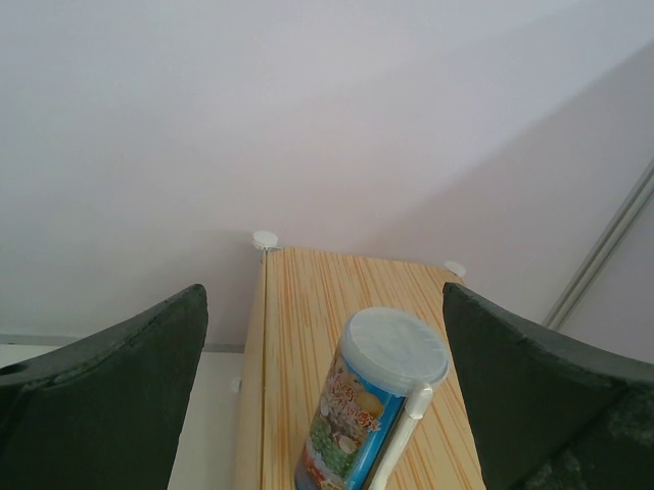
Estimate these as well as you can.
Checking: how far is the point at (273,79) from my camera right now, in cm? Looking through the camera, the point at (273,79) is about 55.9 centimetres away.
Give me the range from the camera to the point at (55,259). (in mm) The point at (55,259) is at a depth of 639 millimetres.
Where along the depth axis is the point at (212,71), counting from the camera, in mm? Looking through the camera, the point at (212,71) is about 538 millimetres away.
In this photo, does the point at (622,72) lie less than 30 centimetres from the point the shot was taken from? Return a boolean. False
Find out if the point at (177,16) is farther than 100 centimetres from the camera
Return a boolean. False
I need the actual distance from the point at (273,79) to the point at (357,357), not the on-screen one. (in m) The point at (273,79) and the point at (357,357) are 0.463 metres apart.
